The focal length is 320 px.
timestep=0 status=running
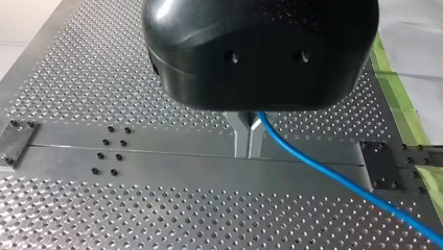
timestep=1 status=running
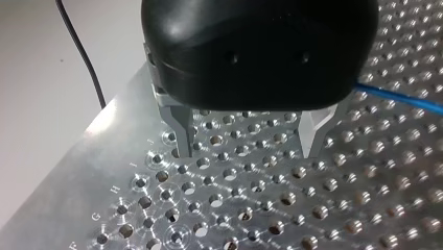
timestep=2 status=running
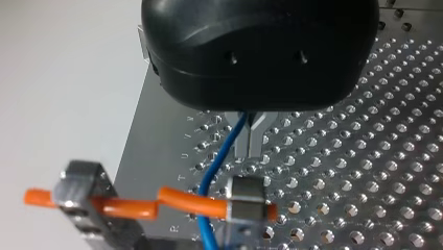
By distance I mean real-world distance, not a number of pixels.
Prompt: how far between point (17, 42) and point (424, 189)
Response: 428 millimeters

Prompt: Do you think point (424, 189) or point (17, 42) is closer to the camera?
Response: point (424, 189)

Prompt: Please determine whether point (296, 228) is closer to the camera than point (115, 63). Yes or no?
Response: yes

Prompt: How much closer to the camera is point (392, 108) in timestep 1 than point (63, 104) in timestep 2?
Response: 63 millimeters

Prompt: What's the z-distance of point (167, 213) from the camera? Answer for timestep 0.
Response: 475 millimeters

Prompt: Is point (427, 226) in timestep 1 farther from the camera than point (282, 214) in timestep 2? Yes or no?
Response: no

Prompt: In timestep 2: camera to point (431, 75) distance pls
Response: 321 millimeters

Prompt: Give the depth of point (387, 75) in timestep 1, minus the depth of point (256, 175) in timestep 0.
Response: -274 millimeters

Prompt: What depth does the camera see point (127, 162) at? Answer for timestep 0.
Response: 530 millimeters

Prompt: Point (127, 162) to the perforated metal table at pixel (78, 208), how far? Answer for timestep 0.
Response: 102 millimeters

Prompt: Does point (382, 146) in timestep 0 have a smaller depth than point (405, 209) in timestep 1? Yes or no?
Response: no

